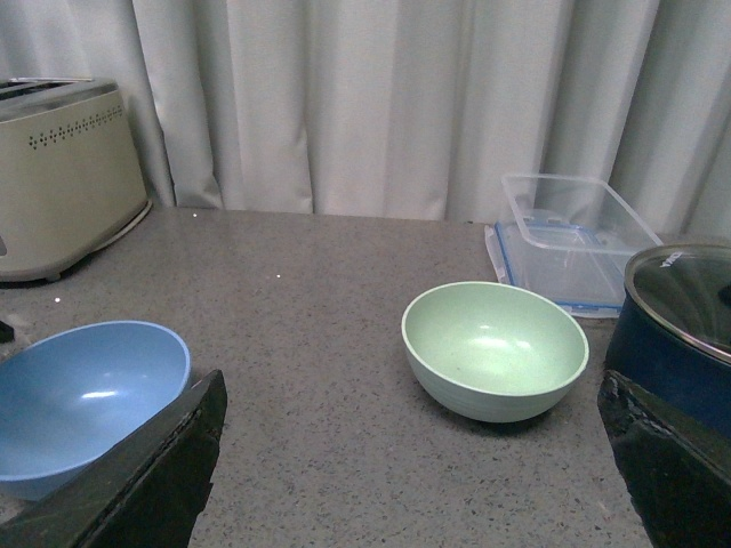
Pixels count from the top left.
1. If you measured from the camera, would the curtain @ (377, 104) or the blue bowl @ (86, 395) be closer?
blue bowl
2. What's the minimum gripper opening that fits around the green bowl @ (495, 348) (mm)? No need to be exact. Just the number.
127
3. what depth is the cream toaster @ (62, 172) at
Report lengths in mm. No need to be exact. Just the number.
507
